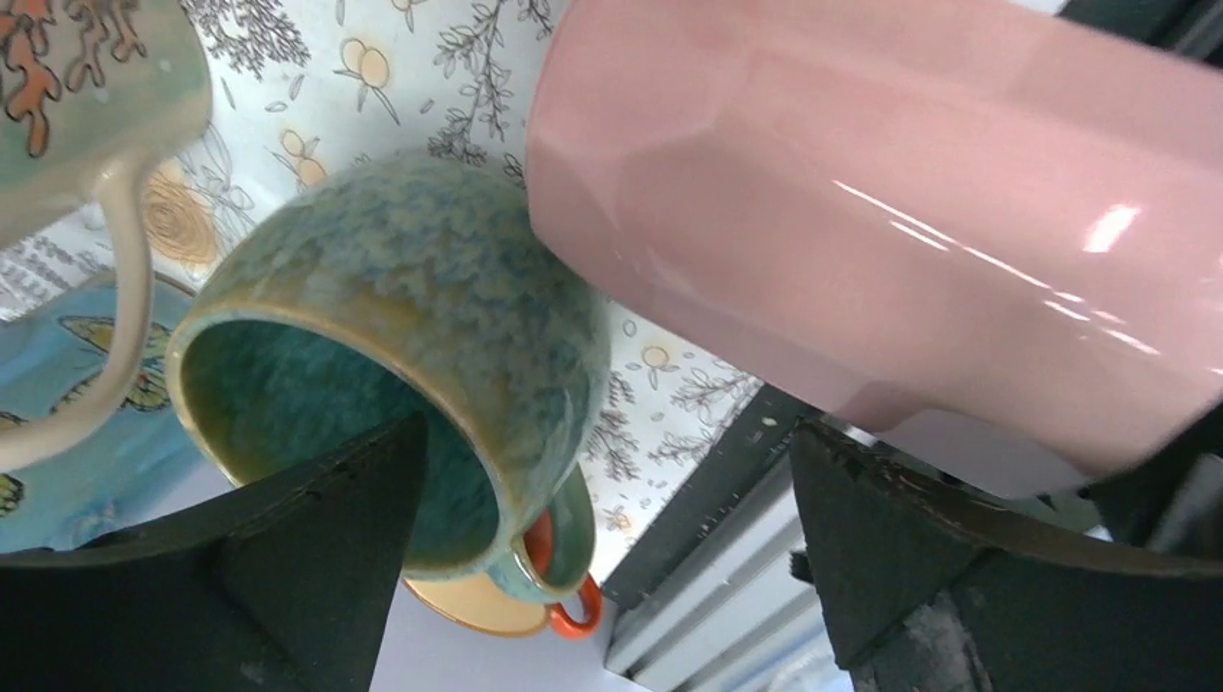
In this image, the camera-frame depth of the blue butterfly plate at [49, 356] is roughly 21.2 centimetres.
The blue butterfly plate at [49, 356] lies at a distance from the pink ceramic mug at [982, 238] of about 27.8 centimetres.
